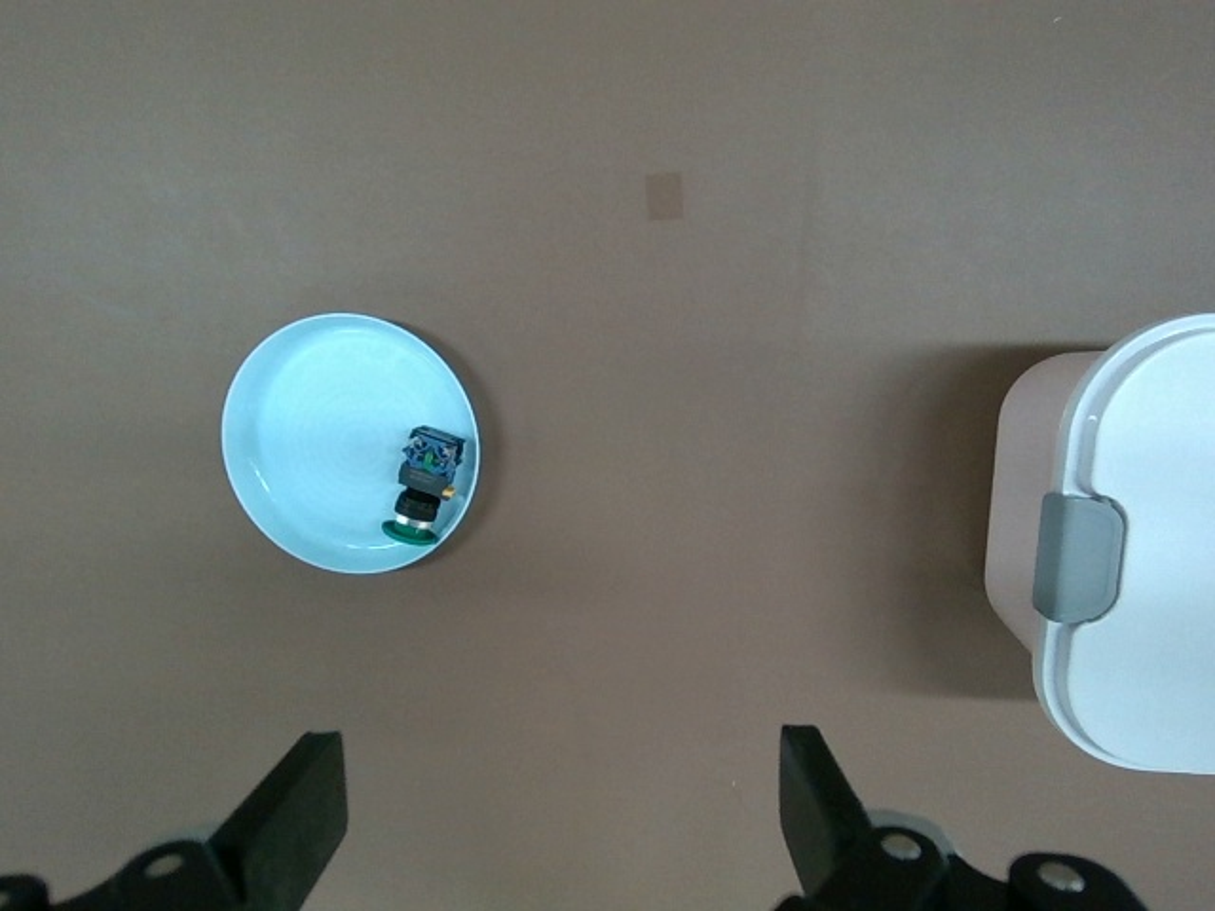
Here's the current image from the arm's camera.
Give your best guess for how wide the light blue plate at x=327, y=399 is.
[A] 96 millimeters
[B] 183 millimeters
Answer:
[B] 183 millimeters
